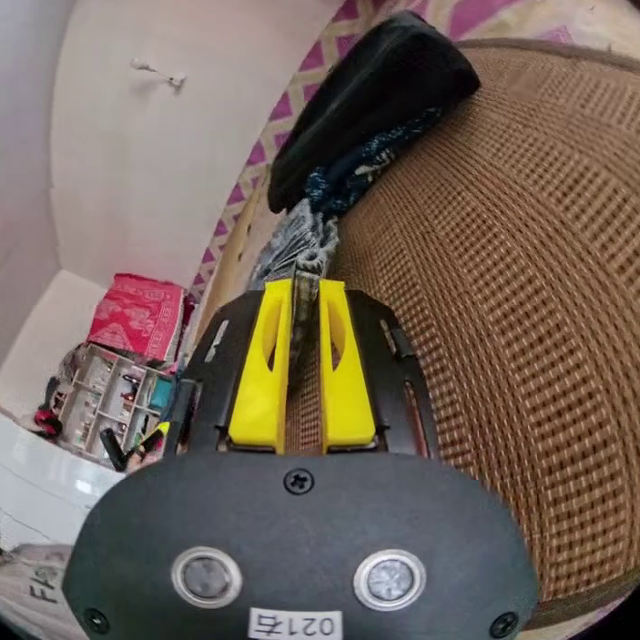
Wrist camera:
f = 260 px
Question: Which lies at the greater depth: point (155,161) or point (454,179)?
Answer: point (155,161)

Question: How much farther away does point (94,187) sit than point (260,57), in centimeters?
Answer: roughly 71 cm

Question: Say the depth of point (182,141). Answer in centimeters.
Answer: roughly 172 cm

Question: How much distance separates the camera from point (104,162), in centimeters?
Answer: roughly 174 cm

Question: Work out how far point (116,295) is from the camera's viewpoint. Answer in centimeters.
Answer: roughly 284 cm

